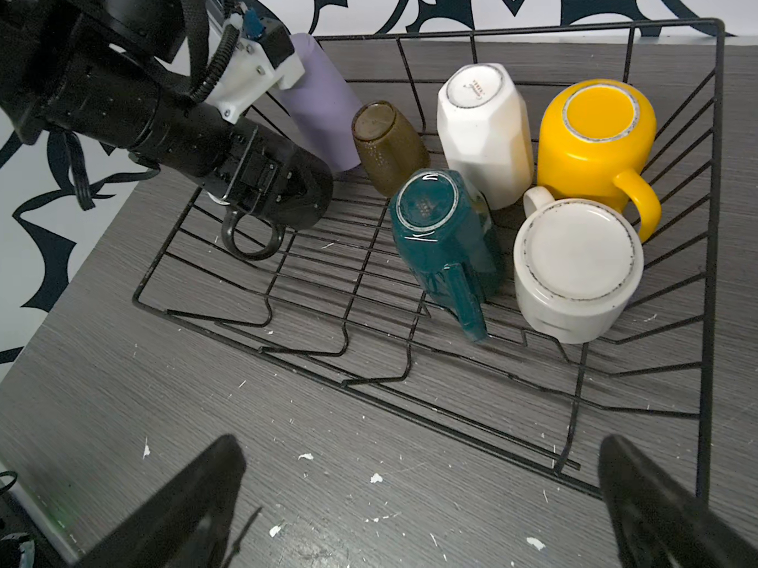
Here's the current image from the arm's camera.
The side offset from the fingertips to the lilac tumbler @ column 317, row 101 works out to 4.0in left.
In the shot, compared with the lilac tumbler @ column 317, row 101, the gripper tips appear lower.
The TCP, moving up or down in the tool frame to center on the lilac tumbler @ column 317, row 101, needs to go 1.4in up.
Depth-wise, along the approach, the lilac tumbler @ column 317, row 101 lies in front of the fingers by 13.4in.
